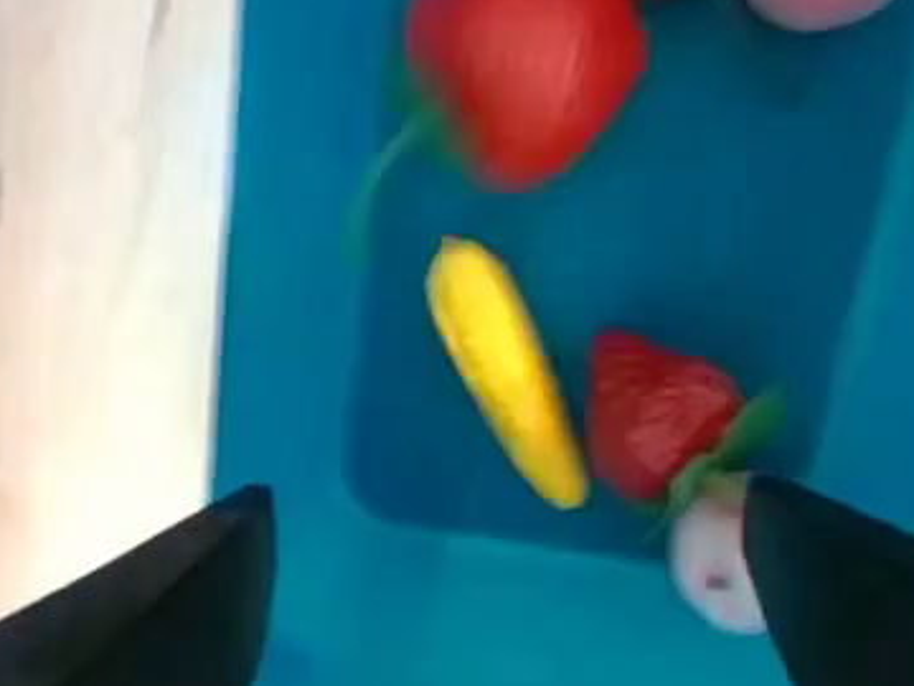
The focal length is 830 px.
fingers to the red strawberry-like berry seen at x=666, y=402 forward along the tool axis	2.0 in.
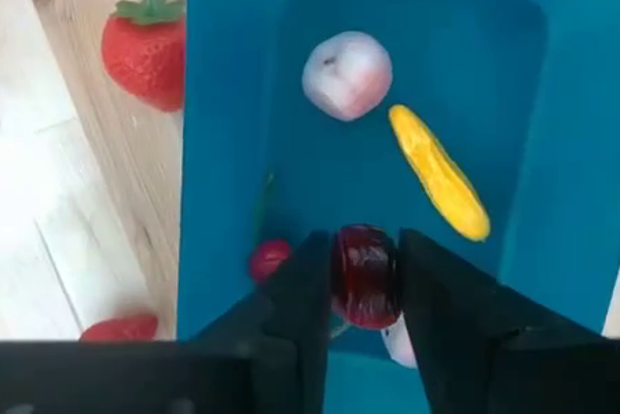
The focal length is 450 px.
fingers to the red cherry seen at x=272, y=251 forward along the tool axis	2.7 in.
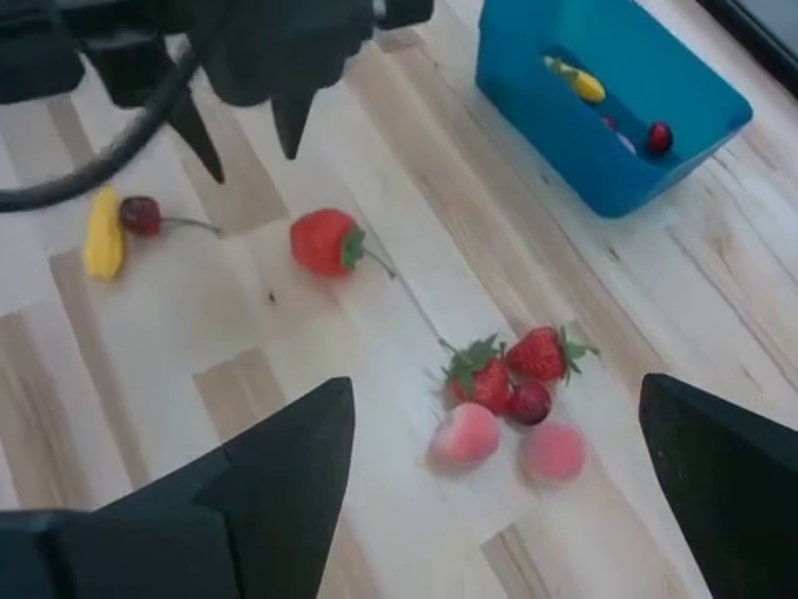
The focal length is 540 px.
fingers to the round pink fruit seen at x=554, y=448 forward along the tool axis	5.8 in.
